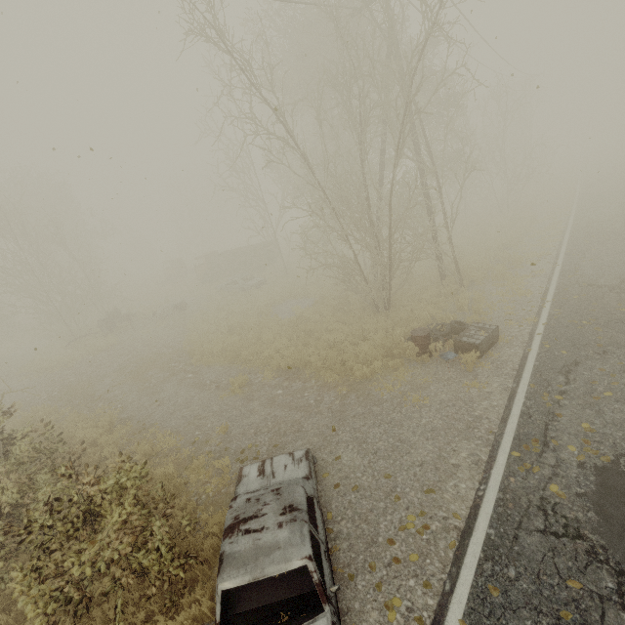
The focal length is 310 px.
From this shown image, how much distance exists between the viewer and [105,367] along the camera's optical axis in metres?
16.8

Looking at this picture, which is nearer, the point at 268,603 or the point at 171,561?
the point at 268,603

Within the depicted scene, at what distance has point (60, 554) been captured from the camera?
4324 mm

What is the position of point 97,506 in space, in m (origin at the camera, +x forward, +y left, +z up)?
(5.27, 3.63, -3.27)

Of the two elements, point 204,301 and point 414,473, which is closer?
point 414,473

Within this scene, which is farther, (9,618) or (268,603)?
(9,618)

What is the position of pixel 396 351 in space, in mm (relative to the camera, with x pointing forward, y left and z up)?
(10383, -2807, -1282)

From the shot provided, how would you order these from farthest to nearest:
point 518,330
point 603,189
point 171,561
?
1. point 603,189
2. point 518,330
3. point 171,561

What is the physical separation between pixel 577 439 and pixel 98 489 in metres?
8.58

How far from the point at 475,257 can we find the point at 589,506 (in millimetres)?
13736

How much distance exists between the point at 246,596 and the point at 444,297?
1262cm

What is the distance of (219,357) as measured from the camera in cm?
1392

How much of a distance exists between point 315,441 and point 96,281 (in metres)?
22.7

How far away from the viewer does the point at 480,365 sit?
8883 millimetres

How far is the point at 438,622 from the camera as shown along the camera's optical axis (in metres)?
4.11

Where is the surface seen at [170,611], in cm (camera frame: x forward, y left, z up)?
(510, 232, -489)

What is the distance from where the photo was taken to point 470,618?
403 centimetres

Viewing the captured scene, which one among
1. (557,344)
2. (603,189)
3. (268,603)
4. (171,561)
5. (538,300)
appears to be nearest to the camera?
(268,603)

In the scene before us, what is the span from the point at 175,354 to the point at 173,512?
33.5ft

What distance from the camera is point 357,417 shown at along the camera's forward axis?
8.25 metres
